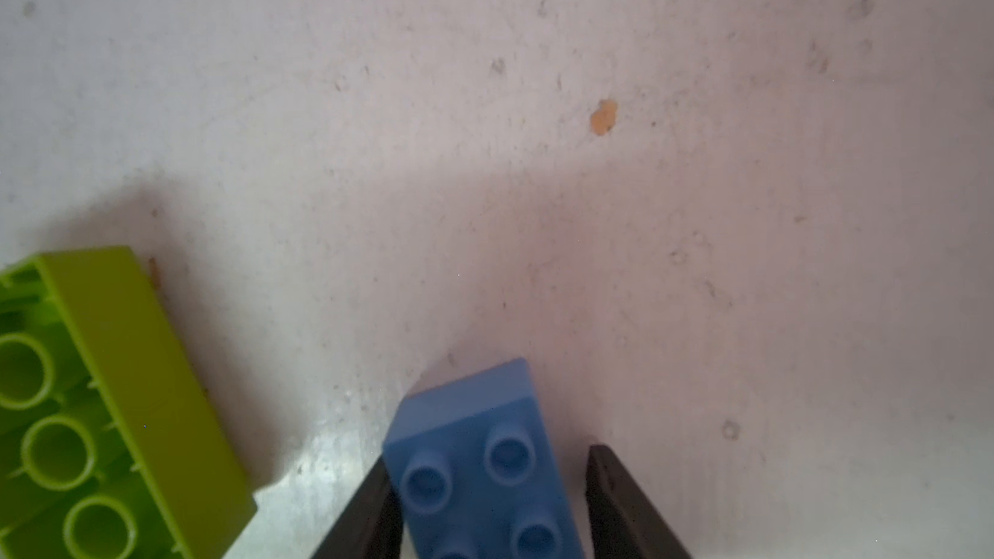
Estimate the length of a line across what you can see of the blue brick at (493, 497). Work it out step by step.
Physical size ~ 3.1 cm
Edge pixels: (406, 523), (559, 478)
Size in the image = sqrt((559 - 406)**2 + (523 - 478)**2) = 159 px
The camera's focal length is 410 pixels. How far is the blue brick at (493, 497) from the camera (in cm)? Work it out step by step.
Depth = focal length * physical size / size in the image = 410 * 3.1 / 159 = 8.0 cm
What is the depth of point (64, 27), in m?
0.09
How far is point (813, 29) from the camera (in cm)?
9.3
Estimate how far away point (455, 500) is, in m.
0.08
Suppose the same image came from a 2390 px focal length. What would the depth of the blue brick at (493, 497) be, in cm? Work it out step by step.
Depth = focal length * physical size / size in the image = 2390 * 3.1 / 159 = 46.6 cm
